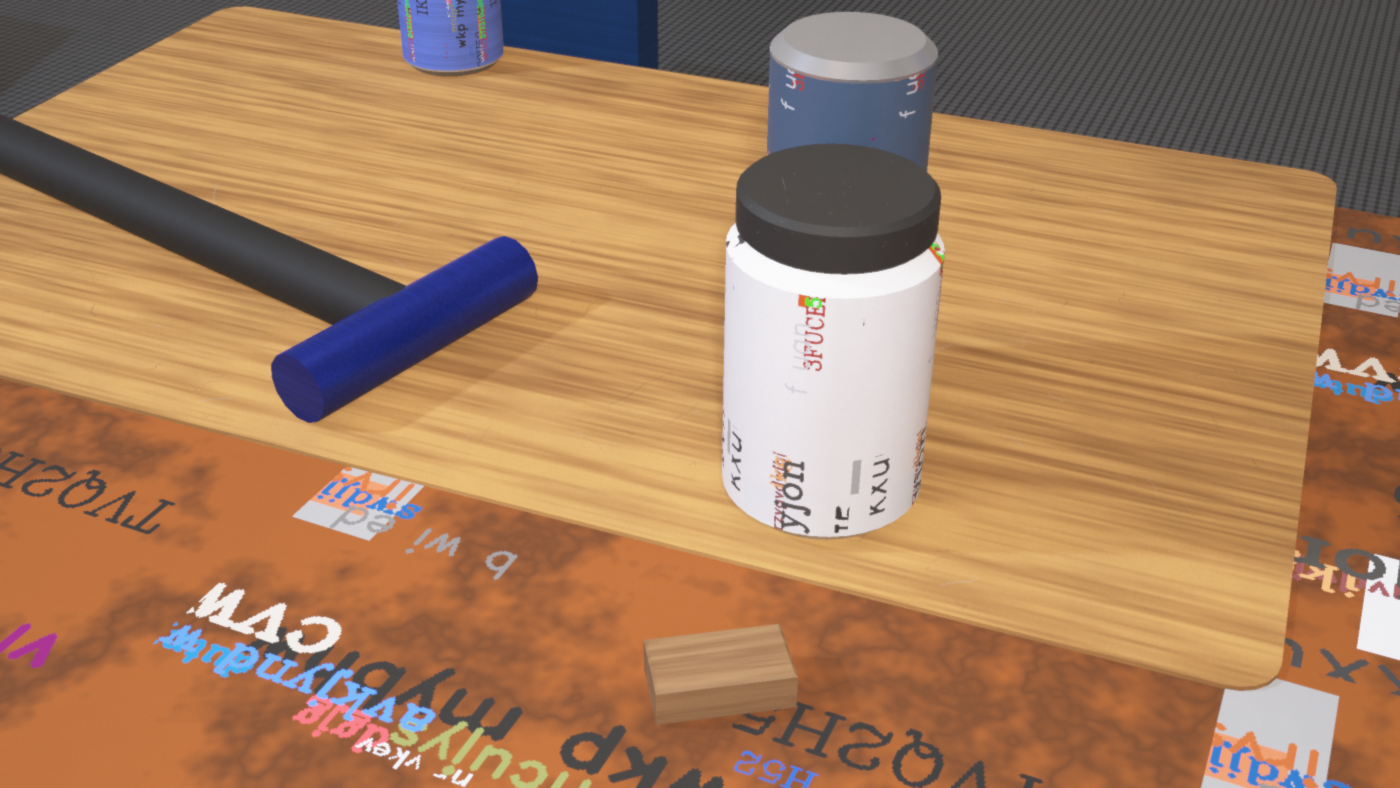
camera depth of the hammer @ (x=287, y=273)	0.597 m
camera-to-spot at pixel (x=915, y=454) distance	0.488 m
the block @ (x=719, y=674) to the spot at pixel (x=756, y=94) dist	0.437 m
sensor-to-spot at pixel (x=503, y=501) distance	0.511 m
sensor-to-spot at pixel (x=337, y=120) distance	0.768 m
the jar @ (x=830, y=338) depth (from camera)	0.448 m
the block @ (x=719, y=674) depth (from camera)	0.428 m
